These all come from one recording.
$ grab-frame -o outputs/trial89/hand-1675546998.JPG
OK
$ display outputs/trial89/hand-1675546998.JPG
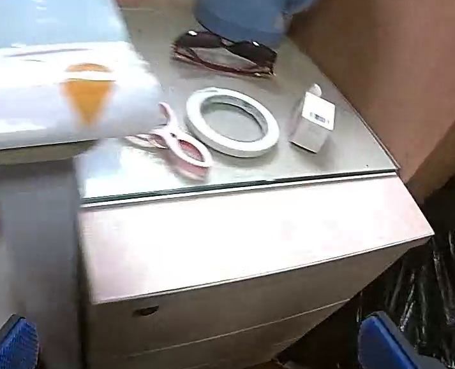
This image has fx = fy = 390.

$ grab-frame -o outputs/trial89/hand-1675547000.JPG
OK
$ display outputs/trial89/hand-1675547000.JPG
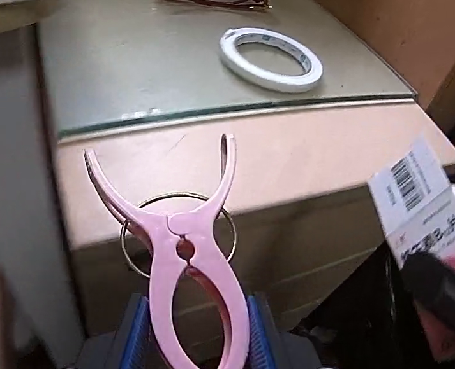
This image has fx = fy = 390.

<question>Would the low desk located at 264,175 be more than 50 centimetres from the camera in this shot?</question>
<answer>No</answer>
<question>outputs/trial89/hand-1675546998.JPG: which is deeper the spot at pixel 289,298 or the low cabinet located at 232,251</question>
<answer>The spot at pixel 289,298</answer>
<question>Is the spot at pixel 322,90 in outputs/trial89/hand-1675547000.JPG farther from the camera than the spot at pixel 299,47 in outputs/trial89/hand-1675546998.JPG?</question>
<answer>No</answer>
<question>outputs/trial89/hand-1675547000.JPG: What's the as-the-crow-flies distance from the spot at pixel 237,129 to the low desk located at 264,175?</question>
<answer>Roughly 4.7 centimetres</answer>
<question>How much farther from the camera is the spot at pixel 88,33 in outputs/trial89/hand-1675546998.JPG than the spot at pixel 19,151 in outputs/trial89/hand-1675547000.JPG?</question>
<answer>2.9 centimetres</answer>
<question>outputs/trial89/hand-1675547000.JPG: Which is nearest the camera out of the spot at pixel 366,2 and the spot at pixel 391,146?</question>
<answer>The spot at pixel 391,146</answer>
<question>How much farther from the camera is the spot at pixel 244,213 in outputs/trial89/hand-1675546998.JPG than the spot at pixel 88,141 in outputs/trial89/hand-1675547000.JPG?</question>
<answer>9.6 centimetres</answer>
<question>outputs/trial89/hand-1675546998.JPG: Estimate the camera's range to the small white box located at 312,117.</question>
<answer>Roughly 42.9 centimetres</answer>
